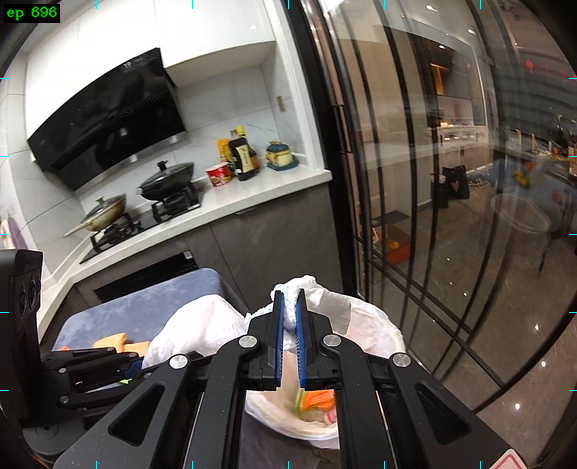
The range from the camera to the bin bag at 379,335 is 13.4 inches.
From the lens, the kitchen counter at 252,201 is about 32.8 inches away.
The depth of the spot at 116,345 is 12.8 inches.
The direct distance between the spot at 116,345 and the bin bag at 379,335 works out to 20.3 inches.
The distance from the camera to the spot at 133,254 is 29.9 inches.
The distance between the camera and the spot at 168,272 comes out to 33.3 inches.
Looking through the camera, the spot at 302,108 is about 32.1 inches away.
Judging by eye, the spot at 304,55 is 26.6 inches from the camera.
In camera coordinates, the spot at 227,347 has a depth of 3.0 inches.
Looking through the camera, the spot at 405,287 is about 28.3 inches away.
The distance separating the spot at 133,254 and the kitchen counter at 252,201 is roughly 21.5 inches.
